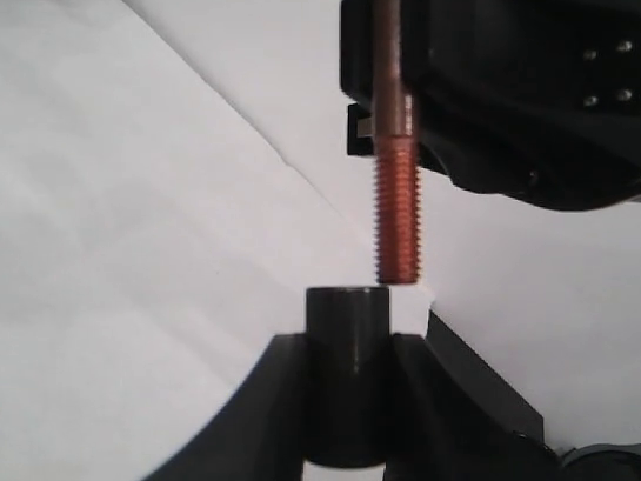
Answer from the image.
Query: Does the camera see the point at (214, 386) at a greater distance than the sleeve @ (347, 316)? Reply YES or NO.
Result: YES.
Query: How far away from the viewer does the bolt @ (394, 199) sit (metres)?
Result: 0.116 m.
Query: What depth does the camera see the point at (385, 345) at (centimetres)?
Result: 11.2 cm.
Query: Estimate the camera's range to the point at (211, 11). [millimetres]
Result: 741 mm.
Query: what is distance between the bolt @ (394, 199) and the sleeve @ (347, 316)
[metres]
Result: 0.025 m.
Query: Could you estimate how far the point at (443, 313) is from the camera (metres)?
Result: 0.754 m.
